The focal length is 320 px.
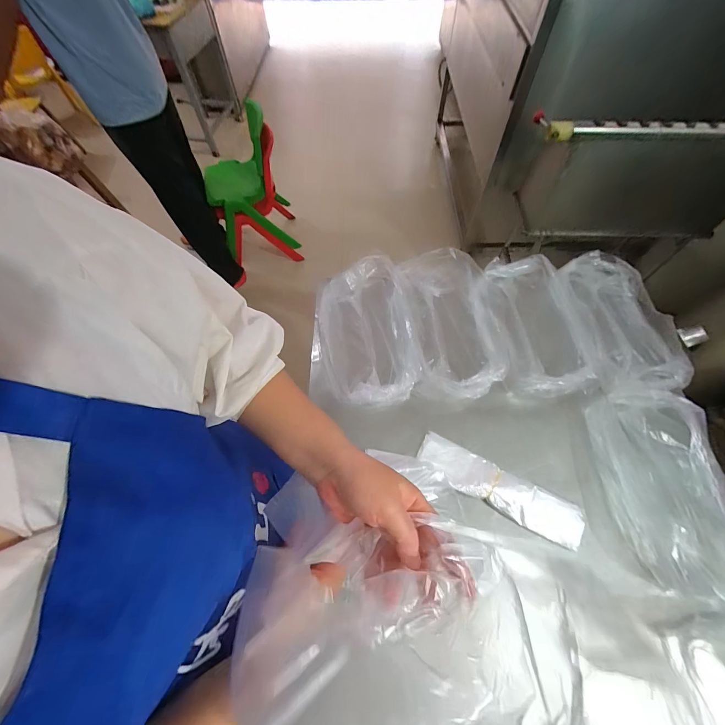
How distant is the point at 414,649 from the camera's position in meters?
0.214

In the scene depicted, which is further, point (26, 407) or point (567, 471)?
point (567, 471)

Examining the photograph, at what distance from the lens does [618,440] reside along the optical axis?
2.056 feet

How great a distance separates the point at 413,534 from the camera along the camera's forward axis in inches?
10.56

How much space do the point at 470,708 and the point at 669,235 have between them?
5.487 feet

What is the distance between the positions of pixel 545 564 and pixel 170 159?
66.55 inches

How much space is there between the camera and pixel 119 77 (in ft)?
3.537

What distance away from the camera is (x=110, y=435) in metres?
0.183

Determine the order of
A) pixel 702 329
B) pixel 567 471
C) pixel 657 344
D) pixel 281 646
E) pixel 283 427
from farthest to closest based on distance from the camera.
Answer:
pixel 702 329, pixel 657 344, pixel 567 471, pixel 283 427, pixel 281 646

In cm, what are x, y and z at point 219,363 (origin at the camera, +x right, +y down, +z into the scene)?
(-15.0, 0.1, 33.7)

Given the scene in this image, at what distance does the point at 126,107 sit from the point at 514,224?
62.59 inches

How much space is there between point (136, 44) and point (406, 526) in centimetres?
163.3

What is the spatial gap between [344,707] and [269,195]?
1804 millimetres

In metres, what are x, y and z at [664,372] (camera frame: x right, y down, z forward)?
(0.580, 0.020, 0.616)

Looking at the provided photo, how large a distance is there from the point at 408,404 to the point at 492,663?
482mm

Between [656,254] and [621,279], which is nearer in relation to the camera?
[621,279]

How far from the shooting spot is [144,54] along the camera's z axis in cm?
108.2

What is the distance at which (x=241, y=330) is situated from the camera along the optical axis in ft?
1.112

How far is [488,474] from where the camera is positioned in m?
0.604

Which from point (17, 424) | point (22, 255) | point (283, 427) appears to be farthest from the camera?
point (283, 427)

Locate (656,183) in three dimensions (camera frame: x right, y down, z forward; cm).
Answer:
(100.1, -61.0, 109.3)

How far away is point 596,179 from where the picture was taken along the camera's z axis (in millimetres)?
1088

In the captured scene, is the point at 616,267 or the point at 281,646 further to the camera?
the point at 616,267
